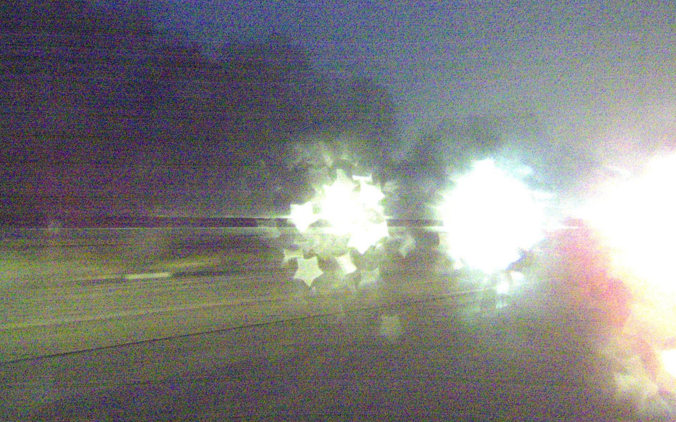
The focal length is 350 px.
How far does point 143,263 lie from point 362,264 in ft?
18.0

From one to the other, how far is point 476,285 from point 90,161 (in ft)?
97.2

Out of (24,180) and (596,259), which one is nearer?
(596,259)

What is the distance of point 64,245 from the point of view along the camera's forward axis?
25.9 feet

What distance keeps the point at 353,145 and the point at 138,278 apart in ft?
154

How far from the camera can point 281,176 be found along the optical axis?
43.4 meters

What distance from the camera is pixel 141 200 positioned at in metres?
28.1

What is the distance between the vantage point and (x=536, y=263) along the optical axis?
1077 cm

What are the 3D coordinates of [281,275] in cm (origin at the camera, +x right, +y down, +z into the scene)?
(-132, 143, 814)

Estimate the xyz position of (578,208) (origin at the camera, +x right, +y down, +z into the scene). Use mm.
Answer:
(24920, -255, 36326)

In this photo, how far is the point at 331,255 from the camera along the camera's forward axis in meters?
10.7

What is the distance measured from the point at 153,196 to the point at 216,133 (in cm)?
772

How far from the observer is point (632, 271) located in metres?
9.65

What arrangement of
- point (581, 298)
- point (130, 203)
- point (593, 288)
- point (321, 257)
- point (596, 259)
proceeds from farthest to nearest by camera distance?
1. point (130, 203)
2. point (596, 259)
3. point (321, 257)
4. point (593, 288)
5. point (581, 298)

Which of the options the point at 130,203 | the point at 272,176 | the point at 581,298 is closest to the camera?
the point at 581,298

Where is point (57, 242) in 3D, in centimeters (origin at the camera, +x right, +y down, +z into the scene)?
(-619, 68, 779)

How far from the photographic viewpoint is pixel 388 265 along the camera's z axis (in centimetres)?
991

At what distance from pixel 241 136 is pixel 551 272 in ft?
99.7

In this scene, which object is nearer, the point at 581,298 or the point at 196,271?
the point at 581,298

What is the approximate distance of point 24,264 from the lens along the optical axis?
7.37m

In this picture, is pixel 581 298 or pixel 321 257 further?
pixel 321 257

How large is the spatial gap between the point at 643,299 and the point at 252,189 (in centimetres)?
3424

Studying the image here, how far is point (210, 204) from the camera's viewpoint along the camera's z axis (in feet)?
109
